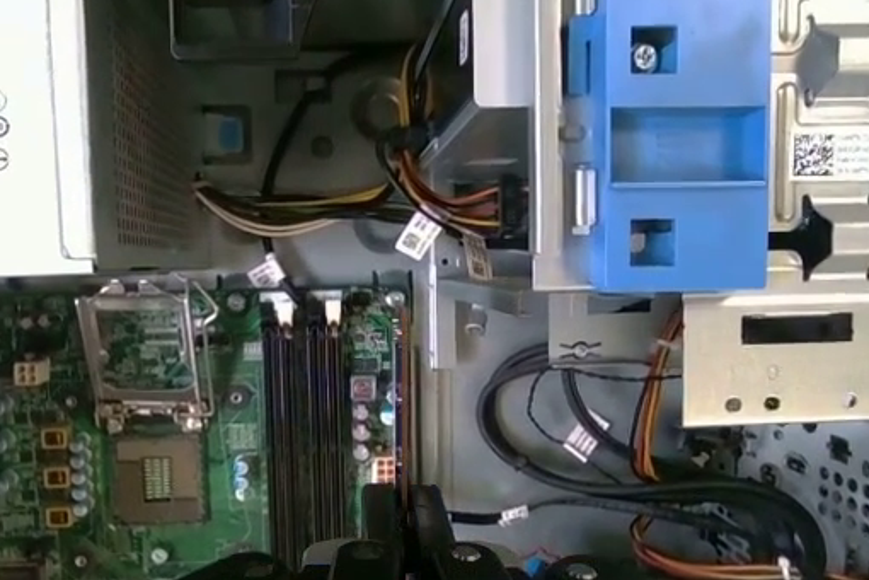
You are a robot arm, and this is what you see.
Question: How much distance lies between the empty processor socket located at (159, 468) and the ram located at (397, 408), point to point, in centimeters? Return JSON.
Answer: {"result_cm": 11.3}

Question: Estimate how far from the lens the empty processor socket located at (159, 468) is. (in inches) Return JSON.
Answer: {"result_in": 12.1}

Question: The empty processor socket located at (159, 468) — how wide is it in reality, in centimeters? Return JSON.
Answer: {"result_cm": 3.9}

